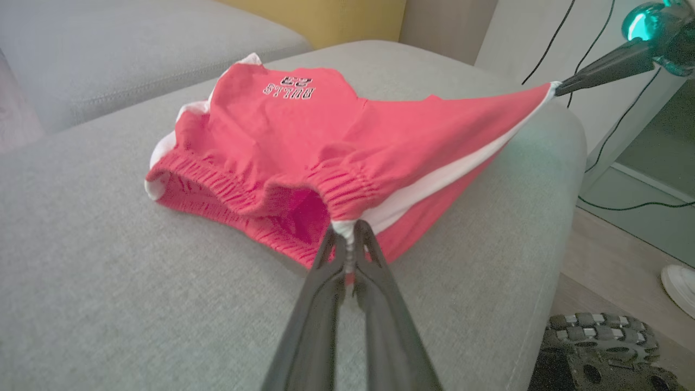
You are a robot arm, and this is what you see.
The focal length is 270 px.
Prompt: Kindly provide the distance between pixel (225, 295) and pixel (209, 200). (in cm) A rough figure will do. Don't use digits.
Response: seven centimetres

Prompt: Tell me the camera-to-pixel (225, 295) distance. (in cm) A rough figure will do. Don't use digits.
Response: fifteen centimetres

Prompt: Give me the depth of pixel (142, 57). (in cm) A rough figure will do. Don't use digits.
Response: forty-five centimetres

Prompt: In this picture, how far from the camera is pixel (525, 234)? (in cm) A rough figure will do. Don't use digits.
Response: twenty-two centimetres

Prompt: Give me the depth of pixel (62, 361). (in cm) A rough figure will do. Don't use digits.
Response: twelve centimetres

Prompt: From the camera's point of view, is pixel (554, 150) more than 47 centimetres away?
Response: nope

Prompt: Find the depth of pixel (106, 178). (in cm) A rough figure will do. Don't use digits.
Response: twenty centimetres

